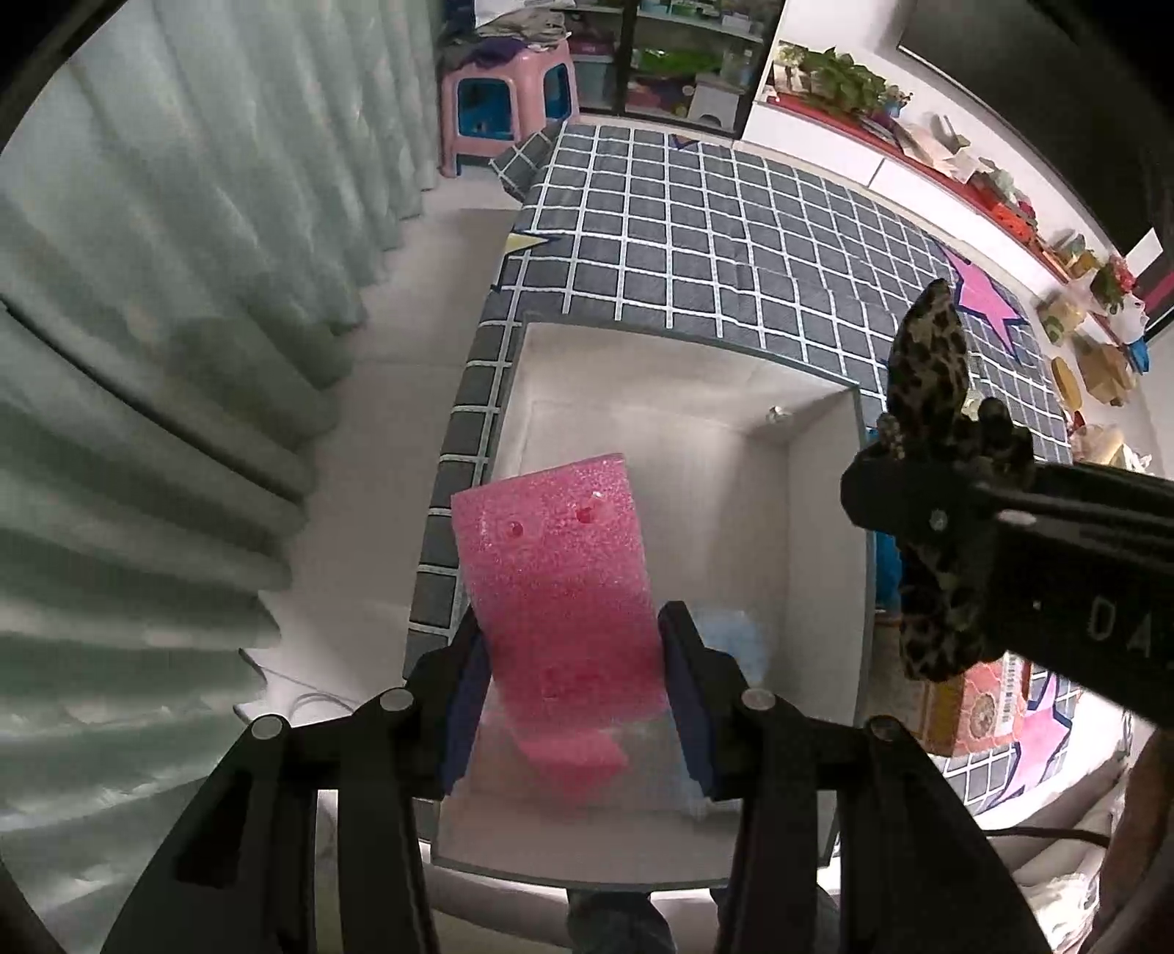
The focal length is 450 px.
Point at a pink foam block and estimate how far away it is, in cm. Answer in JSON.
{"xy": [548, 544], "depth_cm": 10.3}
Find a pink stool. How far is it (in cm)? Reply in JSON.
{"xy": [527, 114], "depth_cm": 87.8}
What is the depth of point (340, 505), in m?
0.842
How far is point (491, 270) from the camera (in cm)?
101.6
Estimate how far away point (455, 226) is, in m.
1.065
